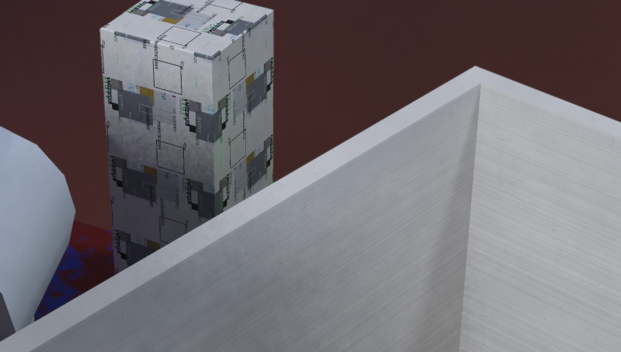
What's the depth of the spot at x=213, y=248 in this frame? Reply in plain English. Its depth is about 64.8 cm.
Depth estimate for the box at x=184, y=116, please. Reply in plain English. Looks like 87.1 cm.
how far away is the spot at x=102, y=323 from the camera in this shot
Reply in plain English. About 61.1 cm from the camera.
